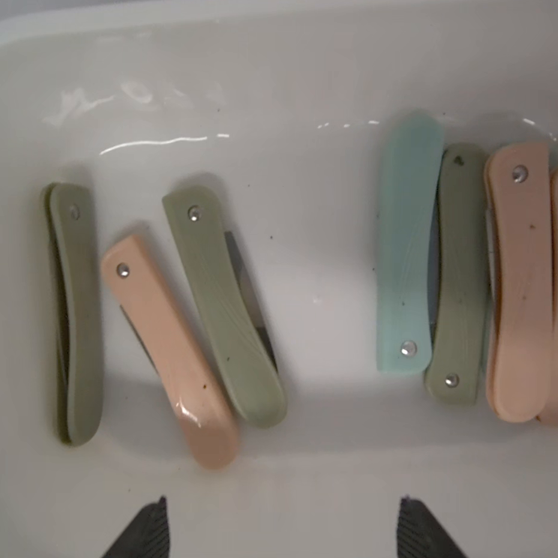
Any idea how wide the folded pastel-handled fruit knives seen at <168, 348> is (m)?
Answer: 0.021 m
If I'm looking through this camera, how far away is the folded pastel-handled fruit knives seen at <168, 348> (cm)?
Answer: 17.0 cm
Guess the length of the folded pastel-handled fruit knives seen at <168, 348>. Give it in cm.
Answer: 9.9 cm
